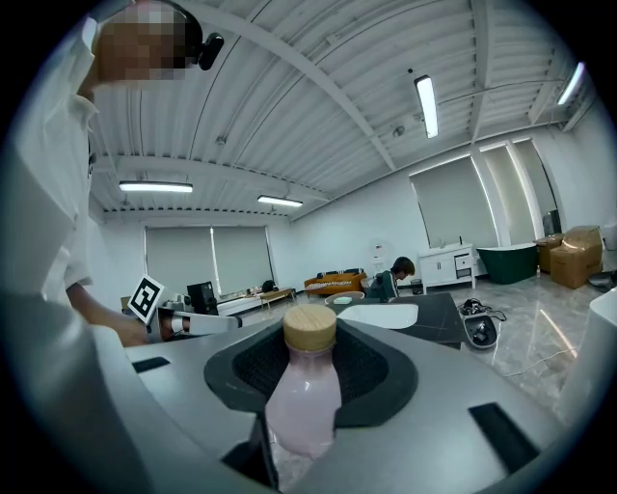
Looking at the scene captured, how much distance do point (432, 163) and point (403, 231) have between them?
1748mm

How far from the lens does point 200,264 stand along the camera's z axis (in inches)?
133.34

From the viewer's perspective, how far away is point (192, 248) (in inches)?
130.47

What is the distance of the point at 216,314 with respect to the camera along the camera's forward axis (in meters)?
2.808

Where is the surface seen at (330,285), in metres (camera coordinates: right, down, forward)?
(0.531, 1.017, 3.780)

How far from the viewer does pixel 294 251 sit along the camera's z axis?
528.9cm

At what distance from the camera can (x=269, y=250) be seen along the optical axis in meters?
4.780

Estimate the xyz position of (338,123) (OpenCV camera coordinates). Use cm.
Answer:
(41.1, -178.0, 169.9)

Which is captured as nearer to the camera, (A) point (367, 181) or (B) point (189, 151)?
(B) point (189, 151)

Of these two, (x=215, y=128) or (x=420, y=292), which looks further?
(x=420, y=292)

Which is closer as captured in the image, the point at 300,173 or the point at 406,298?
the point at 406,298

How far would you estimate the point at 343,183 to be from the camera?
11.974 ft

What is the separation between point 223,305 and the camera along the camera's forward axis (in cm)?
333.8

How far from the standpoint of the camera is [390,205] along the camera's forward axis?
320.1 centimetres

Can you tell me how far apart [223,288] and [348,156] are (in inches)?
177.22

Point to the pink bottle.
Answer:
(303,410)

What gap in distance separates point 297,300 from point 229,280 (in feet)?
6.840

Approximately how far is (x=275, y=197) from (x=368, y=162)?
86.26 inches
